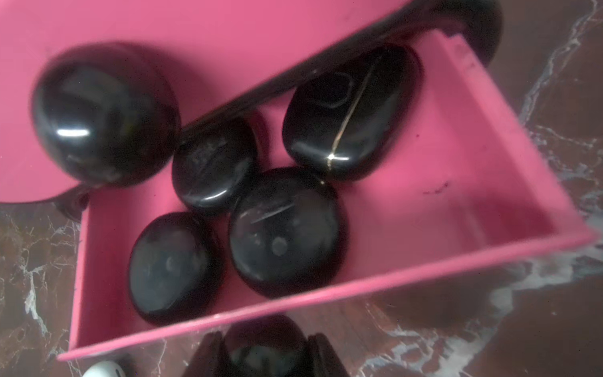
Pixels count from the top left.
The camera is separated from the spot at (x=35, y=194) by 9.2 cm.
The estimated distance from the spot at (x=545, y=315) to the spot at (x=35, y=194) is 23.5 cm.
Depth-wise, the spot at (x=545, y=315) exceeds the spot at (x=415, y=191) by 4.3 cm.
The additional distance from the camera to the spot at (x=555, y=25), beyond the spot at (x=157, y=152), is 13.1 cm.
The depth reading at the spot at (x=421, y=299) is 16.5 cm.
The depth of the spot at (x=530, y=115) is 17.7 cm.
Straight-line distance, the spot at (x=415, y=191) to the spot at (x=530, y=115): 12.0 cm.
